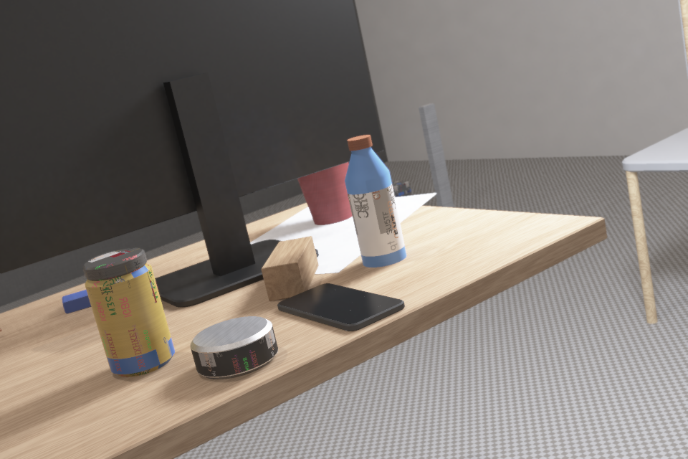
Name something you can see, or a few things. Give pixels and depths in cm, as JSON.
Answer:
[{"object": "cup", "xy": [327, 195], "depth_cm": 138.8}, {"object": "monitor", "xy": [170, 122], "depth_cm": 117.0}]

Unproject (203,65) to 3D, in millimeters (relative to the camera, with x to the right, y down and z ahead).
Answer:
(-190, -222, 1188)

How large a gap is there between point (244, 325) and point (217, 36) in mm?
475

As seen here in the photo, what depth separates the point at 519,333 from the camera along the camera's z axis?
8.287 ft

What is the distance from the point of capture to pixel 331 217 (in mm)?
1402

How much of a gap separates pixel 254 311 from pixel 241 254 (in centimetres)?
18.0

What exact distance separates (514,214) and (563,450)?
0.84m

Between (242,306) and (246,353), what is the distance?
0.758 ft

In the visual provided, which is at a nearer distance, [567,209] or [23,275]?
[567,209]

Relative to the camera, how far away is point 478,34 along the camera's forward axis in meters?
4.92

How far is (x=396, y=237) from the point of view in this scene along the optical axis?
111.5 cm

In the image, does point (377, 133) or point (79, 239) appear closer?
point (79, 239)

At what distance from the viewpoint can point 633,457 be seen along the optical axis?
1.78 m

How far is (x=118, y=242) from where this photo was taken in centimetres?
459.1

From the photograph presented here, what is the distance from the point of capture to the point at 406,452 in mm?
2004

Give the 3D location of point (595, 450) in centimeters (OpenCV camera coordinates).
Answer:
(52.8, 46.3, 184.1)

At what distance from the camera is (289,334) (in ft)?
3.10

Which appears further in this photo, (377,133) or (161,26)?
(377,133)
